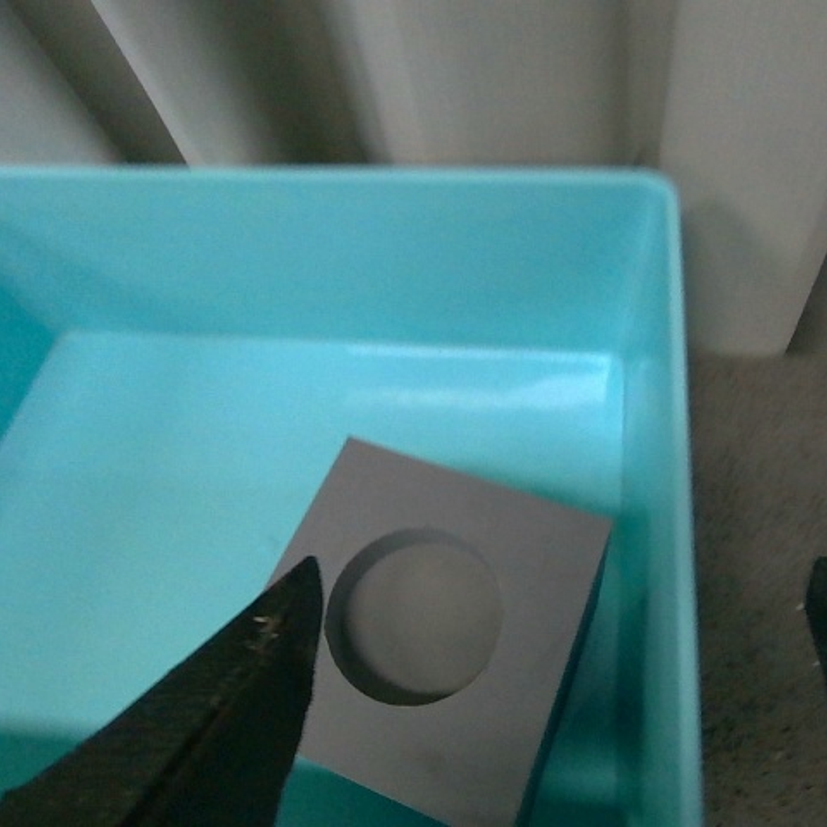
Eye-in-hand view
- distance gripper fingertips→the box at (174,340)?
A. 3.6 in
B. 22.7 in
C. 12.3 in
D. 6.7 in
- C
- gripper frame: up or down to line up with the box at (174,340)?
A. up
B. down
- B
